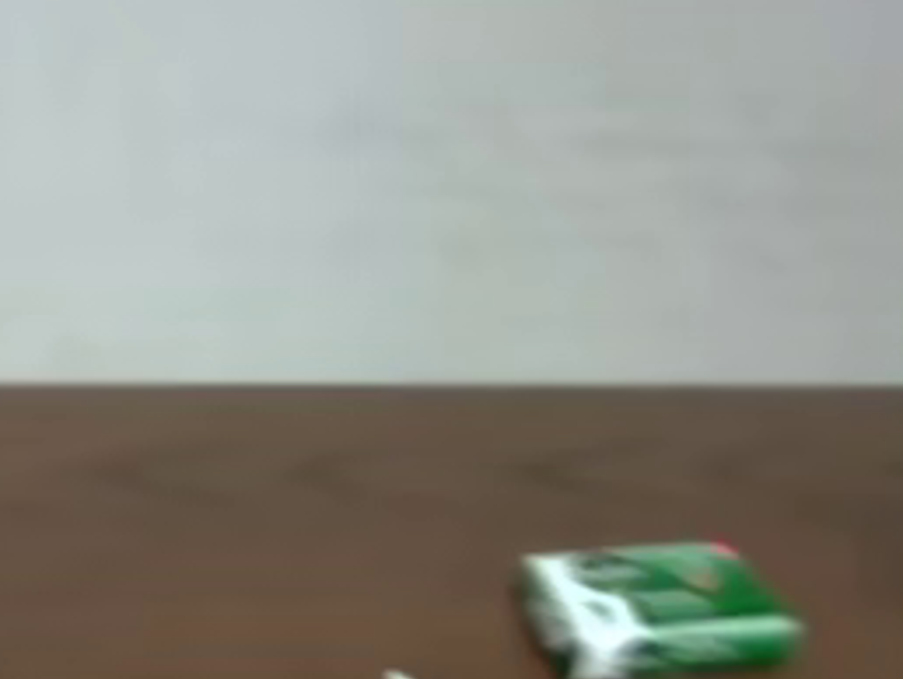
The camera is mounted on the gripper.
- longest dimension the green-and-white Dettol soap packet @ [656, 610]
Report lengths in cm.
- ~9.2 centimetres.
